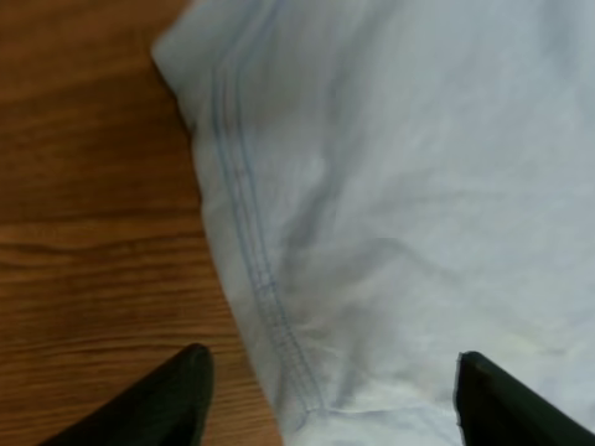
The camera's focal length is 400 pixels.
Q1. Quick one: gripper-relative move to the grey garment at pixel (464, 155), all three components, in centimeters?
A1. 5.2 right; 2.6 up; 8.8 forward

